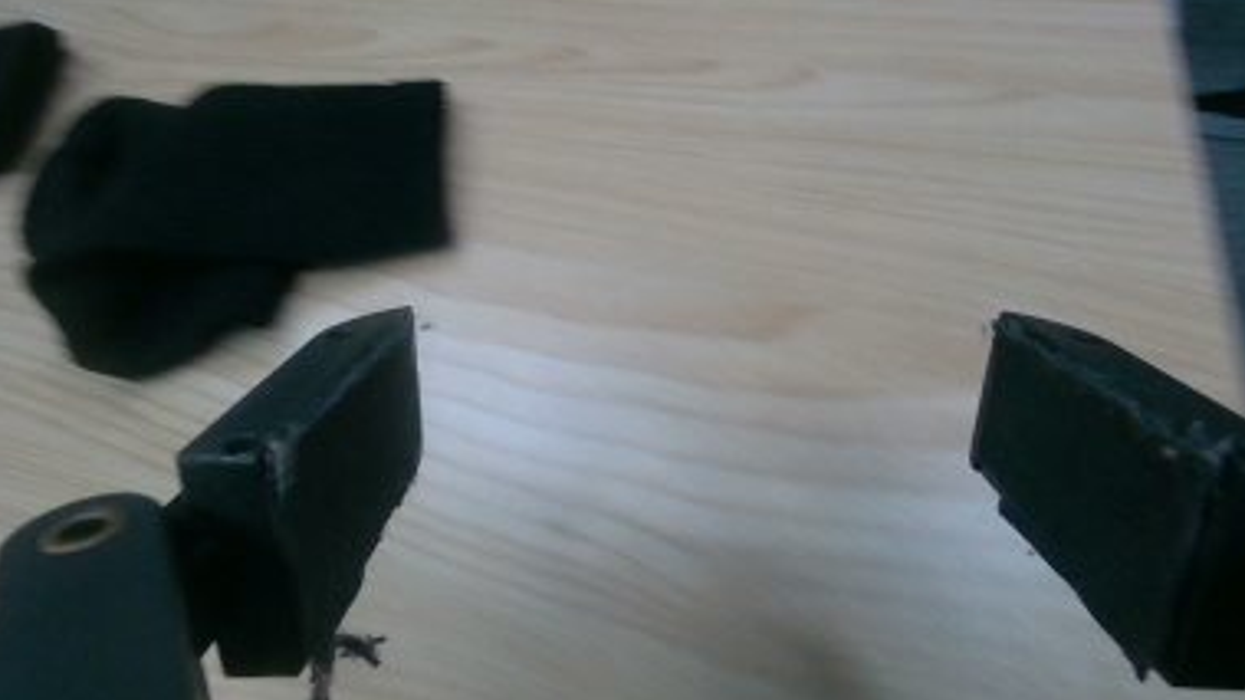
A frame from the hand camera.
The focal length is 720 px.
Question: width of the black knit cloth at pixel column 208, row 195, in cm? Leave out the unit.
Answer: 12.0

